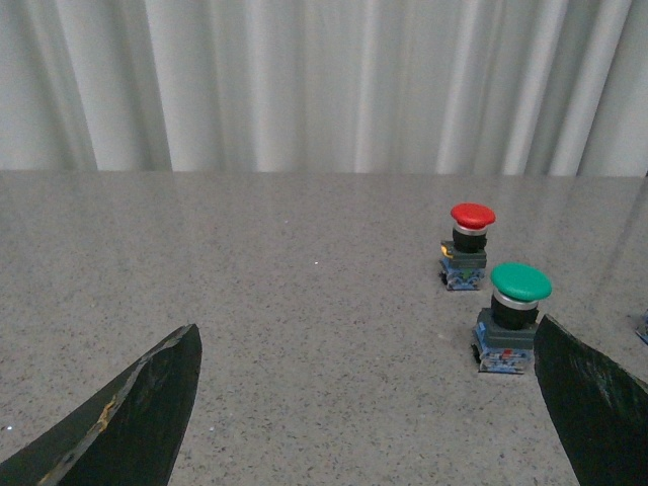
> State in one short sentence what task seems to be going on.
A gripper seems to be approaching some small parts on a table, perhaps to pick one up.
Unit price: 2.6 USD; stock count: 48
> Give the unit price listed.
2.6 USD
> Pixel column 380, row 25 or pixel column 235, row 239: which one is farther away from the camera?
pixel column 380, row 25
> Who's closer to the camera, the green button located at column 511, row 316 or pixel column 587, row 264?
green button located at column 511, row 316
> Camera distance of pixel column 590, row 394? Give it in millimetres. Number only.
80
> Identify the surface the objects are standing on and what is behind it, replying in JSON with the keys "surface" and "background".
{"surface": "speckled grey tabletop", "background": "pale pleated curtain"}
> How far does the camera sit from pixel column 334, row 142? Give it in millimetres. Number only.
662
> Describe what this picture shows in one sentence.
Two push-button switches, one with a red cap and one with a green cap, stand on a speckled grey surface in front of a pale curtain, with dark gripper fingers at the lower left and right and part of another object at the right edge.
